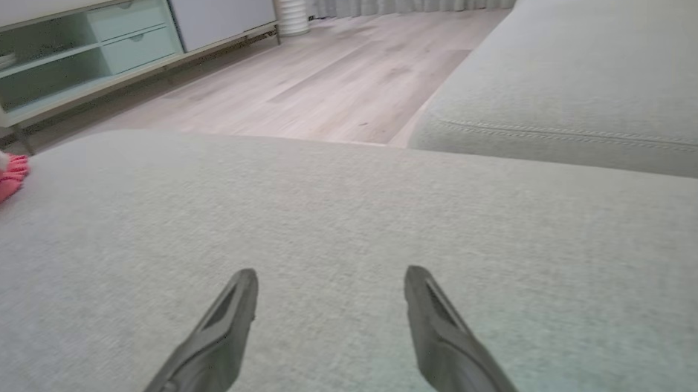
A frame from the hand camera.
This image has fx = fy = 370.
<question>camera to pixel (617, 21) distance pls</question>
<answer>618 millimetres.</answer>
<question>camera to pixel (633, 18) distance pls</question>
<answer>618 millimetres.</answer>
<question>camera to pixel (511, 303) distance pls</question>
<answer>143 millimetres.</answer>
